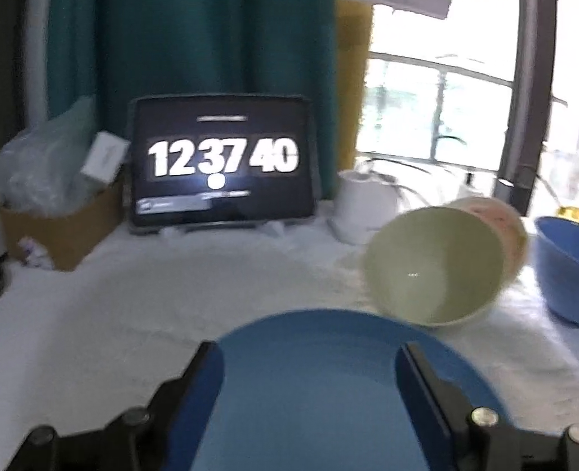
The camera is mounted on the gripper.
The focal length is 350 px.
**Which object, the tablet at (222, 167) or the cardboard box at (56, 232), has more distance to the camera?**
The tablet

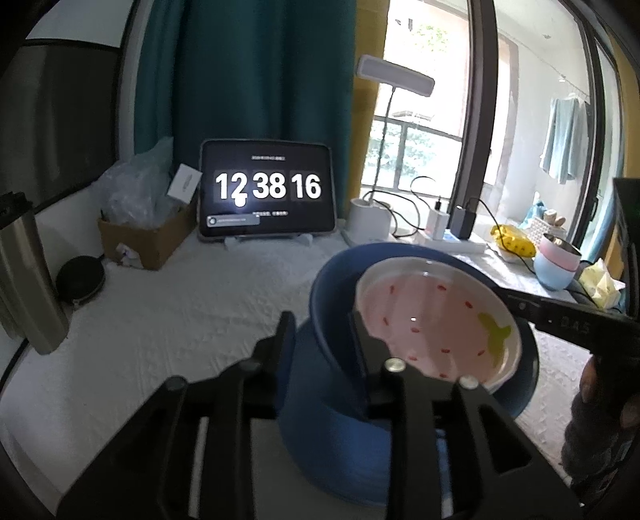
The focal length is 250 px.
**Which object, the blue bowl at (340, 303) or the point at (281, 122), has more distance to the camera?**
The point at (281, 122)

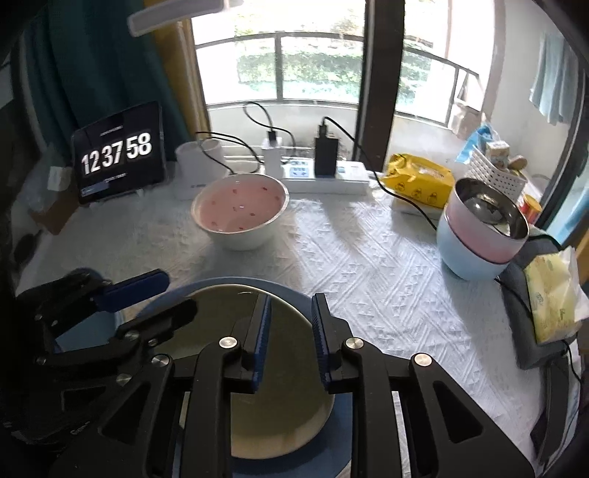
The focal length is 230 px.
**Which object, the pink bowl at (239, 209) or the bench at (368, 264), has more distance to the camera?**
The pink bowl

